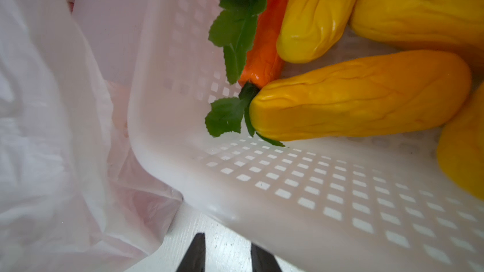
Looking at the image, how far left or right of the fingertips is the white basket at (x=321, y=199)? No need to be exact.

5cm to the right

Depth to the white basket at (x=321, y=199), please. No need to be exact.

Roughly 9cm

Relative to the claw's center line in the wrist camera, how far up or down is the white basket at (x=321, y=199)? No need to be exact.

2cm up

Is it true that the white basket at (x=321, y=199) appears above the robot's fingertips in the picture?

Yes

